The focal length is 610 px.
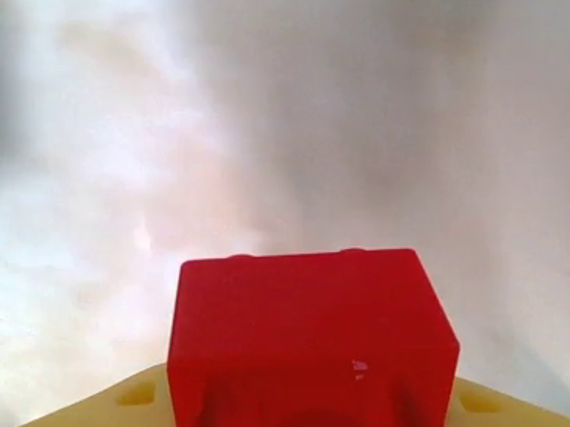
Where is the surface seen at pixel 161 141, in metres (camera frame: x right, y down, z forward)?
(-0.030, -0.018, 0.149)

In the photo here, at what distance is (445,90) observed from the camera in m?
0.166

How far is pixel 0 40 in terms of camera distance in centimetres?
13.1

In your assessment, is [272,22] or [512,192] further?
[512,192]

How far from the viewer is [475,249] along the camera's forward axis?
0.617 ft

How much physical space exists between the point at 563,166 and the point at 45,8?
0.493 ft

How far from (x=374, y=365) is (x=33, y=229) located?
0.358 feet

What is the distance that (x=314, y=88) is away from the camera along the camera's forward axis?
0.510ft

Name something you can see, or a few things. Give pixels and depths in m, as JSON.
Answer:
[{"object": "small red lego", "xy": [311, 389], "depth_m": 0.065}]

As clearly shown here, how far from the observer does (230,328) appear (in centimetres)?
6.7

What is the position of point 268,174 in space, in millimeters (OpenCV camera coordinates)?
(-4, -10, 160)

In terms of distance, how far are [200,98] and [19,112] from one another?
41mm

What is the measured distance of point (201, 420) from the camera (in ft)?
0.219

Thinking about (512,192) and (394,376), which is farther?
(512,192)

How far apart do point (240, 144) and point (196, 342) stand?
0.311ft

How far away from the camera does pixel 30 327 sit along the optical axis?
15.6 cm

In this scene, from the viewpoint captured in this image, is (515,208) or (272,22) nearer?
(272,22)

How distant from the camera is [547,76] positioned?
171 mm
